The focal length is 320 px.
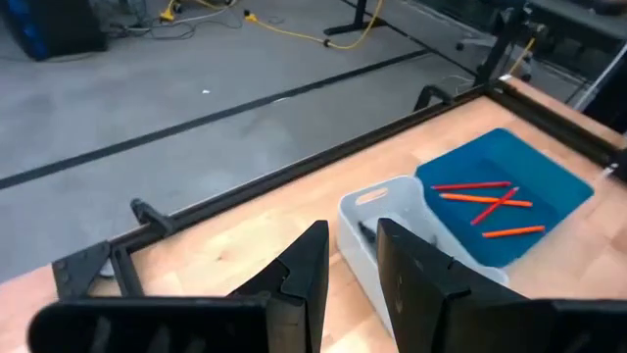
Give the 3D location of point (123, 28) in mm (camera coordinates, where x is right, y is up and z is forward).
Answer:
(-1518, 1187, 2471)

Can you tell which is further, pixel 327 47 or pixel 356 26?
pixel 356 26

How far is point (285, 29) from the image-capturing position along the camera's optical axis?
2926 millimetres

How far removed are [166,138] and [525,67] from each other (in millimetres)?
3038

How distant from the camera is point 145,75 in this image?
2189 millimetres

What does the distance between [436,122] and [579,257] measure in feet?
1.180

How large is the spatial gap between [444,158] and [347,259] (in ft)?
0.810

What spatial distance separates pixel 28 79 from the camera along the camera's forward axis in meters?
2.028

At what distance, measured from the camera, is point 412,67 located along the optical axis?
2.733 meters

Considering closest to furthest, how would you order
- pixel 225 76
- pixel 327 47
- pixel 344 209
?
pixel 344 209
pixel 225 76
pixel 327 47

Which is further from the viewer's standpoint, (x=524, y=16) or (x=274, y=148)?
(x=274, y=148)

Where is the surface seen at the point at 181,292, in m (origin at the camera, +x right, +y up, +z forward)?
(-0.171, -0.143, 0.399)

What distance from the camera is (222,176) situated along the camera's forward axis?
1.656 m

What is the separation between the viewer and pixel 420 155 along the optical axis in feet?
2.057

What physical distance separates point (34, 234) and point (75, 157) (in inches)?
18.57

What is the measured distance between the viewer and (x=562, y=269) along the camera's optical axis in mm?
485

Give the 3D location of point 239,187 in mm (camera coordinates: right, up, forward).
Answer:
(-122, -13, 502)

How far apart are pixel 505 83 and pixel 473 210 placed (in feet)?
1.556

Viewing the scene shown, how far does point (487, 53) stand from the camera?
3.078 m

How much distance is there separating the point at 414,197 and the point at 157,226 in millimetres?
369

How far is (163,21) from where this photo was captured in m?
2.755

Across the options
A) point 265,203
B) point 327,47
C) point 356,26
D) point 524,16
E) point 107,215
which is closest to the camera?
point 265,203
